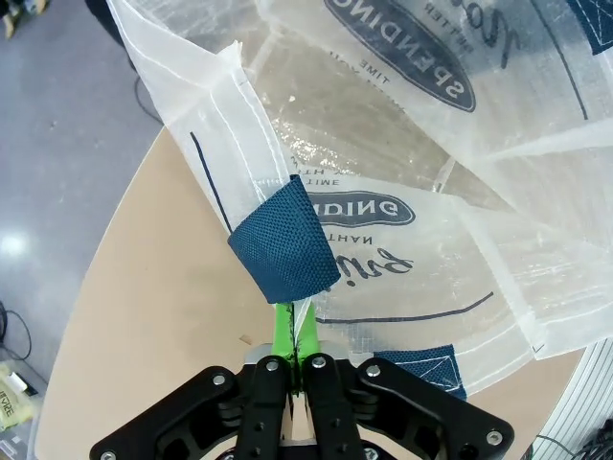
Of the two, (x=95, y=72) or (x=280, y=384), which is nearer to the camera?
(x=280, y=384)

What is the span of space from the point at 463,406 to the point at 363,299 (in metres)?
0.107

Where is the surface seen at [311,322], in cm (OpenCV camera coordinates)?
(0.2, 3.4, 13.1)

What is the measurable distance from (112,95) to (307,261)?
1560mm

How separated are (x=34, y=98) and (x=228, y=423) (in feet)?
6.293

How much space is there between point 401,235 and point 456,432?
0.165 metres

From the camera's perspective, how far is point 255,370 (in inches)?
4.21

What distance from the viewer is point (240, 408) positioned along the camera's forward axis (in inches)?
3.79

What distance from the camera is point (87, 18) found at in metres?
1.287

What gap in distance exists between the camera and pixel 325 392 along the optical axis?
97 millimetres

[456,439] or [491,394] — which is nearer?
[456,439]

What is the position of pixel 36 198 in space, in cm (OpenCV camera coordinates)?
(-122.1, -16.1, 123.3)

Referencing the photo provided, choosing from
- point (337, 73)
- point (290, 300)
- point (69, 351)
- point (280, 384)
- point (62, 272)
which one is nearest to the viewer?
point (280, 384)

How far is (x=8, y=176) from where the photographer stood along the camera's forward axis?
48.38 inches

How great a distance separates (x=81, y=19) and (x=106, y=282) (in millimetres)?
1787

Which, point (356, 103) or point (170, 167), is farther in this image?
point (170, 167)

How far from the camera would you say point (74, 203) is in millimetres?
1242

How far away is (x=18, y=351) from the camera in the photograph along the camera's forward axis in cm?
118.8

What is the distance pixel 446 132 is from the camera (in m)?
0.265

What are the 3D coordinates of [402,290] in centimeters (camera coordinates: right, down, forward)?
(5.6, 3.3, 19.3)

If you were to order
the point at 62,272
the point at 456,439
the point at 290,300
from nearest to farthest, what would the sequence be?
1. the point at 456,439
2. the point at 290,300
3. the point at 62,272

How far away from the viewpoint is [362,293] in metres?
0.196

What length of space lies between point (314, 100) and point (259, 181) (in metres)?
0.207
